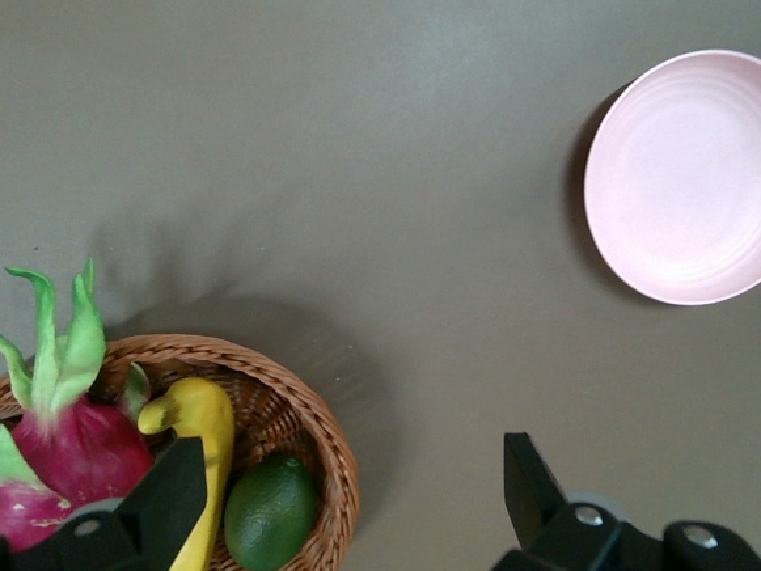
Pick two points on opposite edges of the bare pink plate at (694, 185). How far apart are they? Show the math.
True size ≈ 19.8 cm
Edges: (694, 53), (694, 304)
Apparent size = 304 - 53 = 251 px
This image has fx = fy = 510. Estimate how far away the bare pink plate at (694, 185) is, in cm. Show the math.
Distance = focal length * true size / apparent size = 510 * 19.8 / 251 = 40.2 cm
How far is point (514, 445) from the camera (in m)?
0.14
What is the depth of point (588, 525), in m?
0.10
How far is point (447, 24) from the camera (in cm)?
37.8
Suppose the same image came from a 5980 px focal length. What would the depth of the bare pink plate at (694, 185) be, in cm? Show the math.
Distance = focal length * true size / apparent size = 5980 * 19.8 / 251 = 471.7 cm
